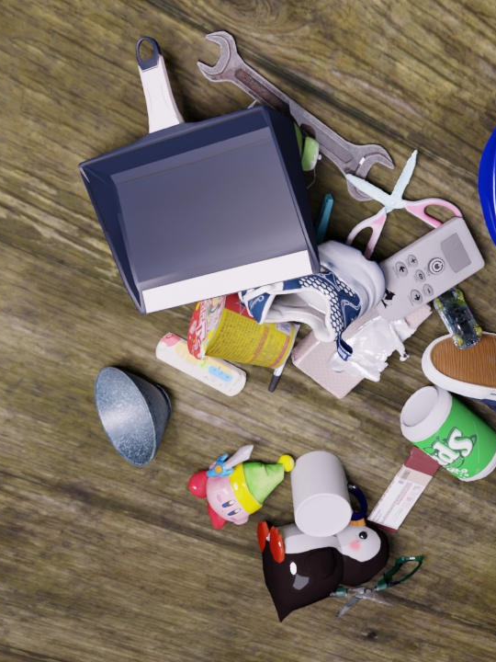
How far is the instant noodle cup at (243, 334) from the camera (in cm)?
106.4
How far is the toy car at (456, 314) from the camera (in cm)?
111.6
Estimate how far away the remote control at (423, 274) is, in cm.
105.5
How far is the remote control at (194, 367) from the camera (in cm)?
111.8
